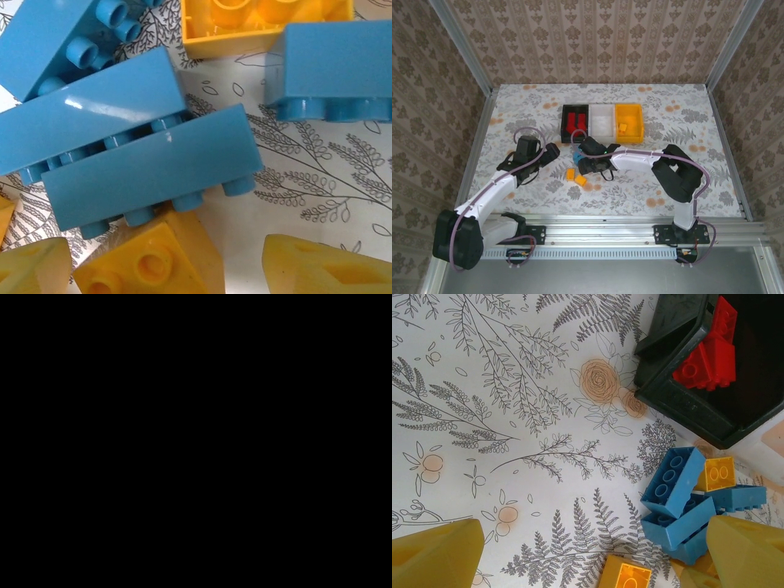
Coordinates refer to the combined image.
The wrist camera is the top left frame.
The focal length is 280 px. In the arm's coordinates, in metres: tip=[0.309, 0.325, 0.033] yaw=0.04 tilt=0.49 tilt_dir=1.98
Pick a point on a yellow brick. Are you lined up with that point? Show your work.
Yellow brick: at (154, 269)
Where the gripper would land: (167, 249)
Offset right in the image: about 0.000 m
Offset up in the image: about 0.001 m
Image right, in the arm's axes = (cos(yaw), sin(yaw)) = (cos(0.04), sin(0.04)) = (0.999, 0.040)
Image up, in the arm's axes = (-sin(yaw), cos(yaw)) = (-0.040, 0.999)
Move = offset right * image right + offset up * image up = 0.000 * (0.999, 0.040) + 0.001 * (-0.040, 0.999) = (0.000, 0.001) m
Goal = tip + move = (0.309, 0.325) + (0.000, 0.001) = (0.309, 0.326) m
Distance to move = sqrt(0.000^2 + 0.001^2) = 0.001 m
Lined up (within 0.02 m)? 0.001 < 0.02, so yes
